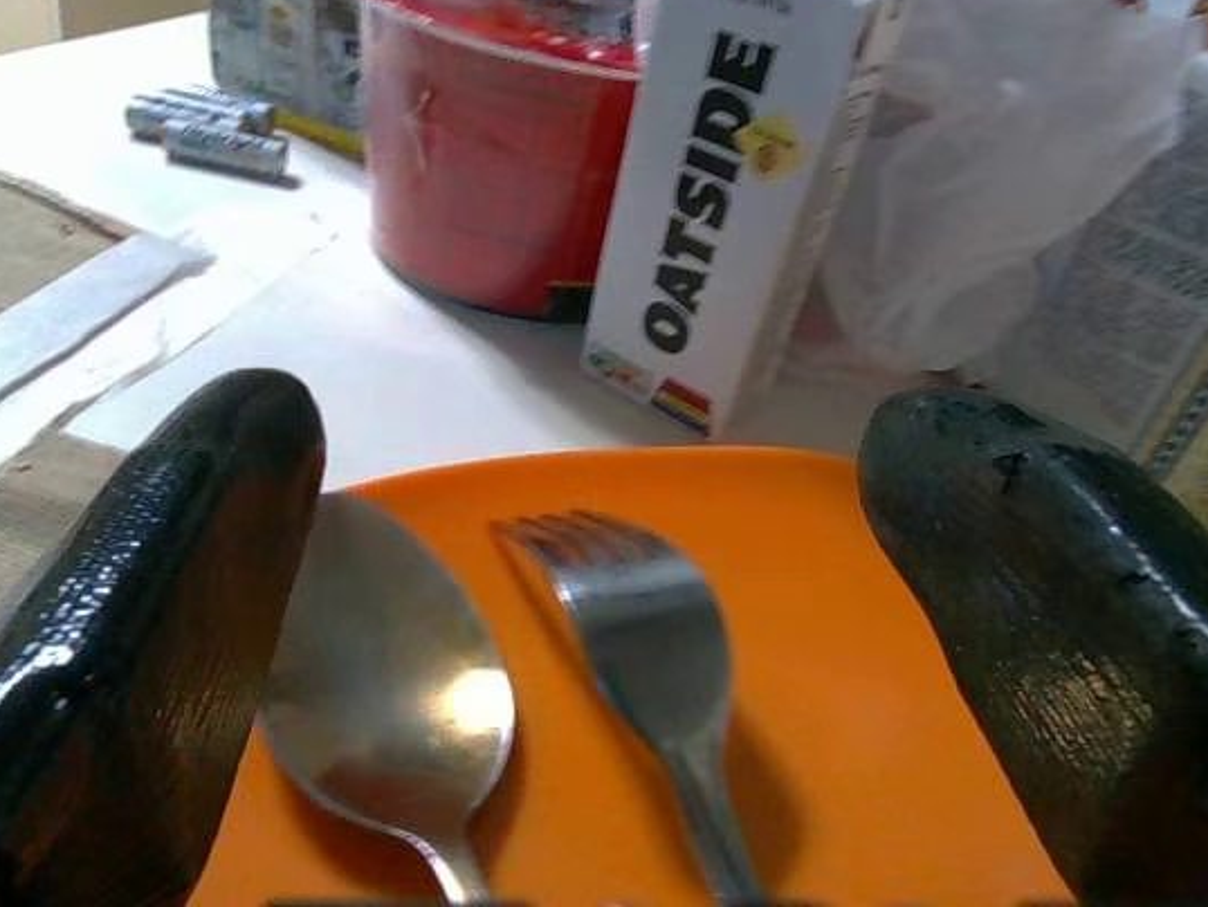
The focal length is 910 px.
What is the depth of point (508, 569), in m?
0.168
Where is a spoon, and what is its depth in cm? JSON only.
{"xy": [385, 679], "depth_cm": 14.0}
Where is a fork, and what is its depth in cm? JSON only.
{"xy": [650, 658], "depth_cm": 14.3}
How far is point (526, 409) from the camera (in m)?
0.235
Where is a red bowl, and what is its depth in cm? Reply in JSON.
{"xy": [481, 135], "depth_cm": 24.4}
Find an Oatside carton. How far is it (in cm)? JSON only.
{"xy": [742, 178], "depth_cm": 19.8}
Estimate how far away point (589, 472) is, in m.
0.191
